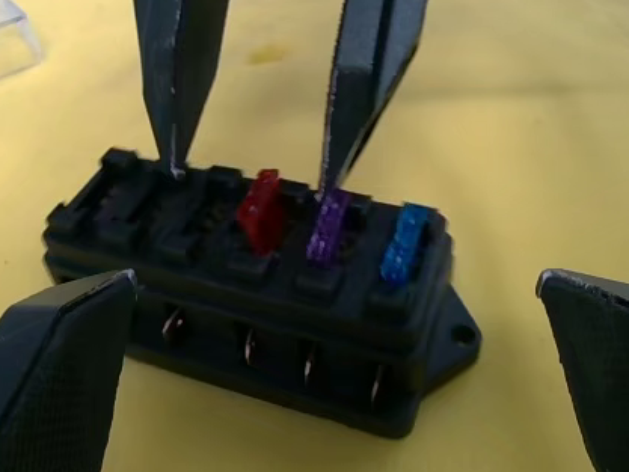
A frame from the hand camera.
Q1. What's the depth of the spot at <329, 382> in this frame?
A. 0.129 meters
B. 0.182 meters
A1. A

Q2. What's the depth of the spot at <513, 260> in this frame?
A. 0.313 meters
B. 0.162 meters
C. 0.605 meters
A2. B

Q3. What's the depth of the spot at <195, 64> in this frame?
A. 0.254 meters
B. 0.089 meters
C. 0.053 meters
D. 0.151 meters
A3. D

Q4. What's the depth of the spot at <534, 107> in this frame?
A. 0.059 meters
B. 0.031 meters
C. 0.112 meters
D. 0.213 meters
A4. D

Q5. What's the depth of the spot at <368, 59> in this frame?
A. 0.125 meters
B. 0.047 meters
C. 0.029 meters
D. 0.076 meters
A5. A

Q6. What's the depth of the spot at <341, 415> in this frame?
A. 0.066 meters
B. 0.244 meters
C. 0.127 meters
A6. C

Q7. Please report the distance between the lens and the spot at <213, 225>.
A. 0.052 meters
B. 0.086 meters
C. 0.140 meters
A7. C

